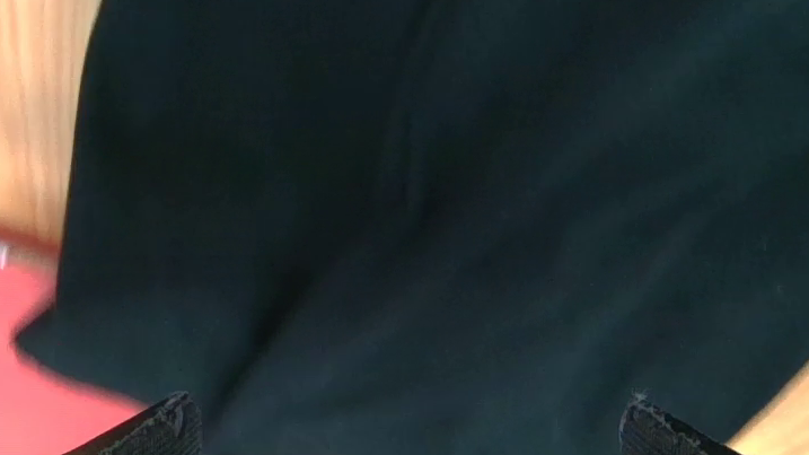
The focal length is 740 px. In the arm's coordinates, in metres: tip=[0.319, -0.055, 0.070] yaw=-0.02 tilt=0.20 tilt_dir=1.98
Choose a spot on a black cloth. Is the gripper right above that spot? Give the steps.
Black cloth: pixel (492, 166)
Going straight down, the gripper lands at: (428, 255)
Error right in the image ≈ 0.014 m
Error up in the image ≈ 0.025 m
Image right, in the arm's axes = (cos(yaw), sin(yaw)) = (cos(-0.02), sin(-0.02)) = (1.000, -0.020)
Image up, in the arm's axes = (-sin(yaw), cos(yaw)) = (0.020, 1.000)
Move = error right × image right + error up × image up = 0.014 × (1.000, -0.020) + 0.025 × (0.020, 1.000) = (0.015, 0.025) m
New position = tip + move = (0.319, -0.055) + (0.015, 0.025) = (0.334, -0.030) m
Distance to move = √(0.015² + 0.025²) = 0.029 m
Lined up (within 0.02 m)? 0.029 ≥ 0.02, so no
